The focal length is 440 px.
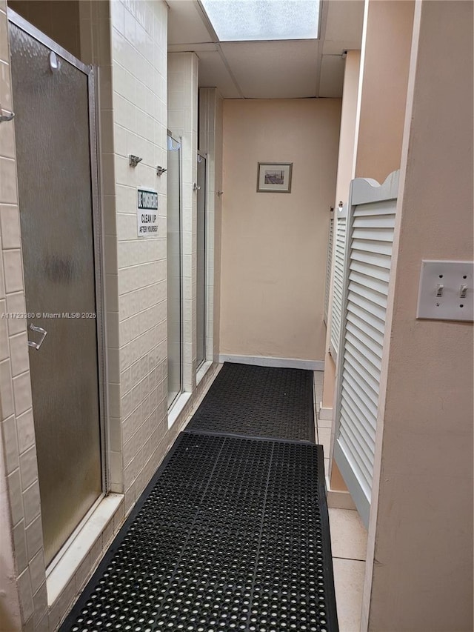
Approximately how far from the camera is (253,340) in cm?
422

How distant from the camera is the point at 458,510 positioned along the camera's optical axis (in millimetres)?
1045

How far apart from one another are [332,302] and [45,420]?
2.03 meters

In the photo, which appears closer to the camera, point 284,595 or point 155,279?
point 284,595

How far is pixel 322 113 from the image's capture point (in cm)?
378

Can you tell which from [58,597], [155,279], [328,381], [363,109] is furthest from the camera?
[328,381]

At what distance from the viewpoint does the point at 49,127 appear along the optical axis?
1.46 metres

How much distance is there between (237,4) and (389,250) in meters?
1.71

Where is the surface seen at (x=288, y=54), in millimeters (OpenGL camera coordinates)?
(326, 1658, -2820)

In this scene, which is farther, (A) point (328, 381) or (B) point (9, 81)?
(A) point (328, 381)

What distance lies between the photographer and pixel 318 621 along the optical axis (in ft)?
4.91

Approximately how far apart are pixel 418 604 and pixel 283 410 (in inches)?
83.7

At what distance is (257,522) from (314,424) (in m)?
1.14

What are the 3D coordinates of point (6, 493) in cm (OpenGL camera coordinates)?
(-61, -47, -118)

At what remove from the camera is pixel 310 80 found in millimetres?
3281

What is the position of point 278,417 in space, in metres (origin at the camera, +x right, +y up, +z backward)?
(0.29, -0.71, -3.10)

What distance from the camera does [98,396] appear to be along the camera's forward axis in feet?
6.22

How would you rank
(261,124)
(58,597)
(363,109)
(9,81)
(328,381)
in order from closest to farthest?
(9,81) < (58,597) < (363,109) < (328,381) < (261,124)

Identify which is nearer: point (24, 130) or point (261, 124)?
point (24, 130)

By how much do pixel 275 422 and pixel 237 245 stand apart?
69.7 inches

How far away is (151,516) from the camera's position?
6.56 feet

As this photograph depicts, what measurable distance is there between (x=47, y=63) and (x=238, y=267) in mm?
2801

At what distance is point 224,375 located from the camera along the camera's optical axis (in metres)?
3.92
